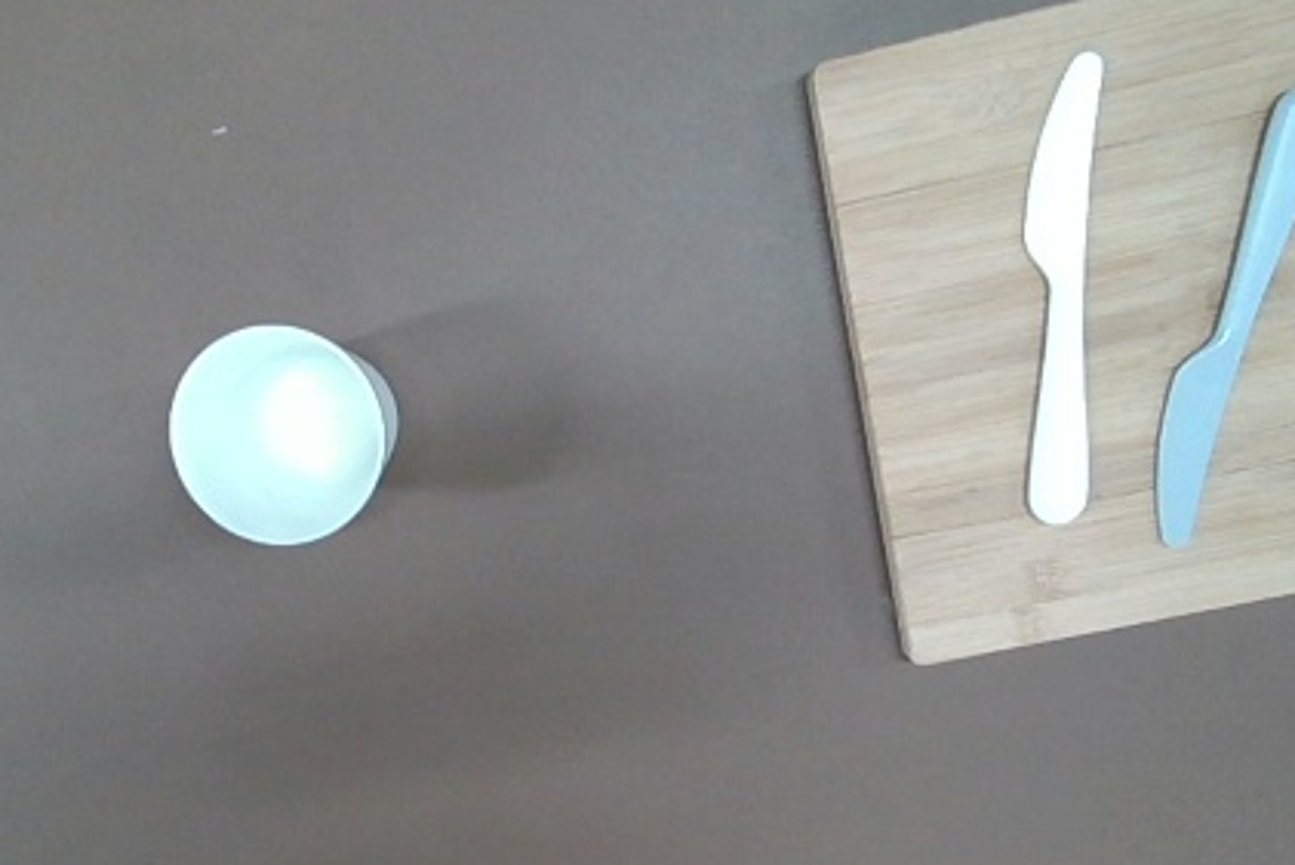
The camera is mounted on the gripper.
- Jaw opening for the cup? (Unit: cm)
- roughly 7.6 centimetres
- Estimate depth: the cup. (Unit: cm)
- roughly 47.0 centimetres
